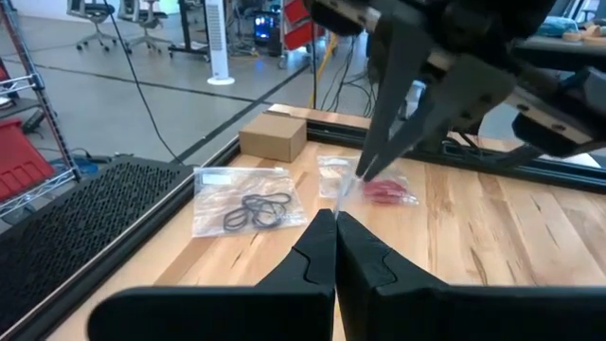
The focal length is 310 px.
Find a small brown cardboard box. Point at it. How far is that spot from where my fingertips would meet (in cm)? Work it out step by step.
Where the fingertips would meet: at (334, 227), depth ~ 11.0 cm
Small brown cardboard box: at (275, 135), depth ~ 58.2 cm
Ahead = object depth - fingertip depth = 58.2 - 11.0 = 47.2 cm
Right of the fingertips ~ -6.8 cm
Down from the fingertips ~ -9.0 cm
Straight-line distance = sqrt(ahead**2 + right**2 + down**2) = sqrt(47.2**2 + (-6.8)**2 + (-9.0)**2) = 48.5 cm
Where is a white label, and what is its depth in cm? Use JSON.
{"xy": [211, 179], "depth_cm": 51.2}
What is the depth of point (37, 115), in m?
2.411
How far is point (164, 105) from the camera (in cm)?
288.5
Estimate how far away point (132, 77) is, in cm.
356.6
